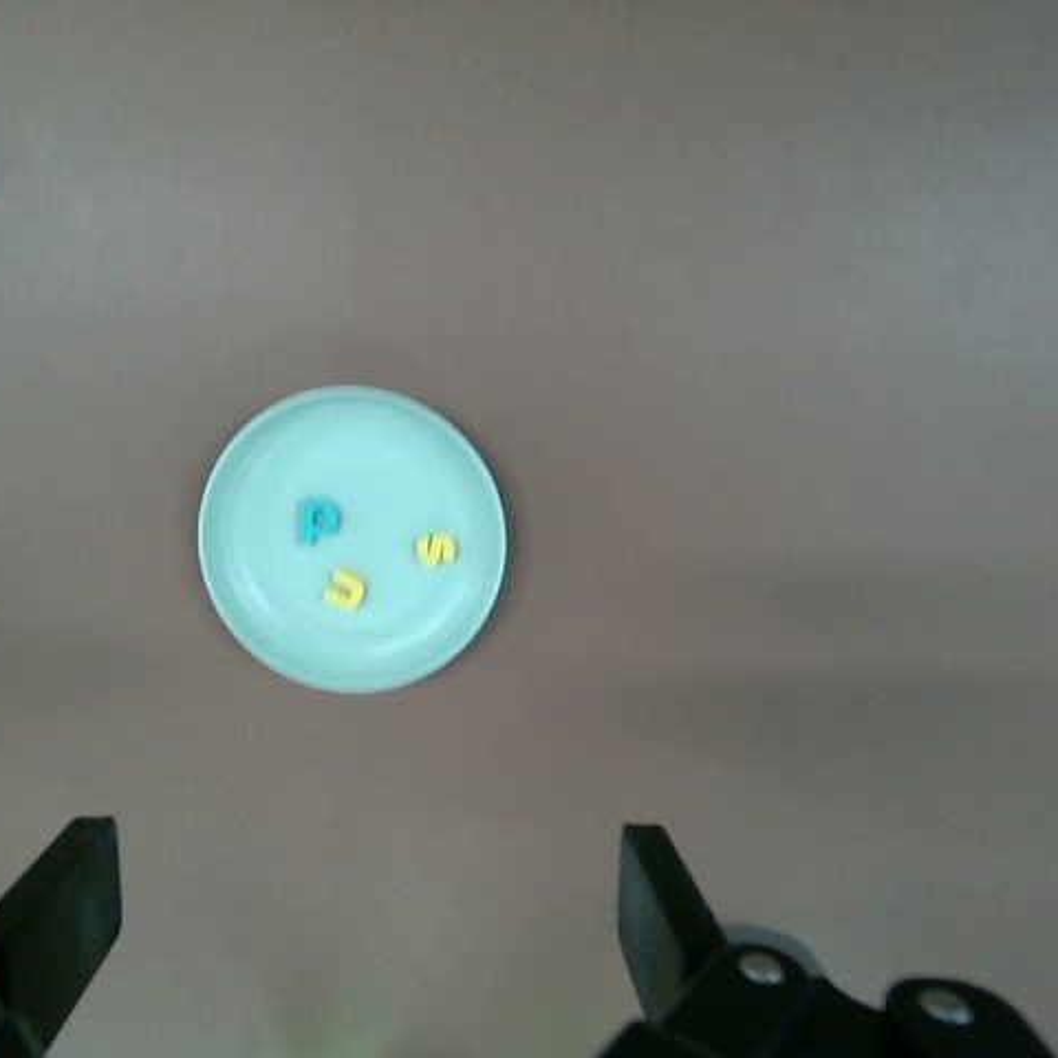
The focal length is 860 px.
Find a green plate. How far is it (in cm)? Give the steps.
Position in the image: (351, 479)
Edges: (199, 538), (505, 538)
Apparent size = 505 − 199 = 306 px
Physical size ≈ 19.8 cm
Distance = focal length × physical size / apparent size = 860 × 19.8 / 306 = 55.6 cm
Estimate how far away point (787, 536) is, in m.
0.556
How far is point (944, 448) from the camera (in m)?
0.539
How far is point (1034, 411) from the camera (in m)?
0.531
